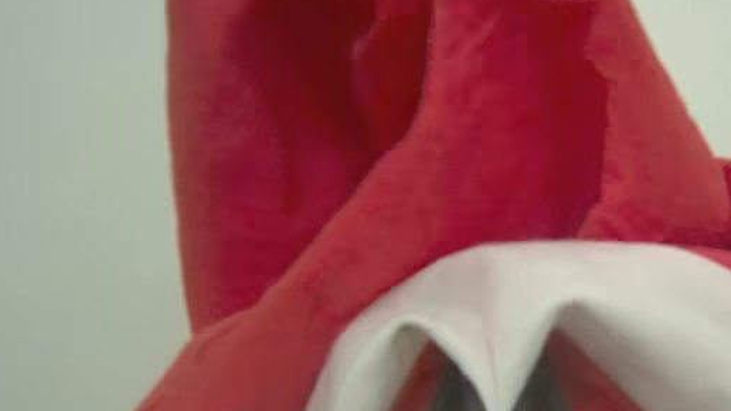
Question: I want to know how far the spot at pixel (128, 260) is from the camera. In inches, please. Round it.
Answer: 27 inches from the camera.

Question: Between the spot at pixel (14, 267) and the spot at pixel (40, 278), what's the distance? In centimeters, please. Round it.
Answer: roughly 2 centimeters

